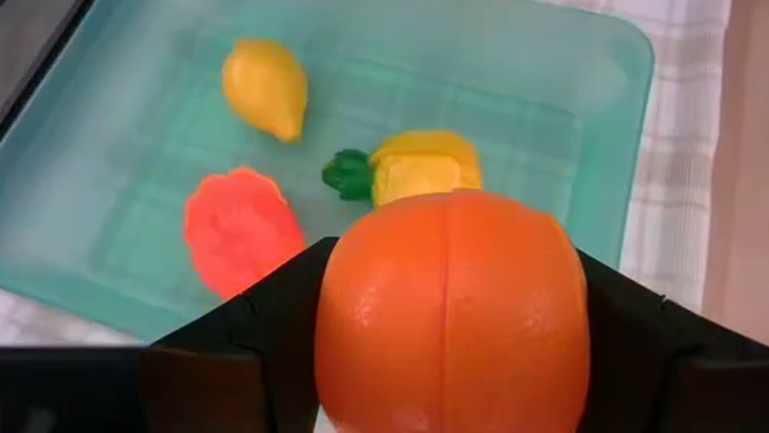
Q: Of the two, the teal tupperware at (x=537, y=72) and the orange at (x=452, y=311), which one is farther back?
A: That's the teal tupperware.
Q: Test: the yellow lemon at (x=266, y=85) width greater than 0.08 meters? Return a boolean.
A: False
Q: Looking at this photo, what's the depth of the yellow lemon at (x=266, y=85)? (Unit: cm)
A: It's about 23.2 centimeters away.
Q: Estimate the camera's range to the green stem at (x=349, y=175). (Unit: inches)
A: 8.9 inches, roughly.
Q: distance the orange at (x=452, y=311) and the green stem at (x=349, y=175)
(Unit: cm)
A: Looks like 16.0 centimeters.
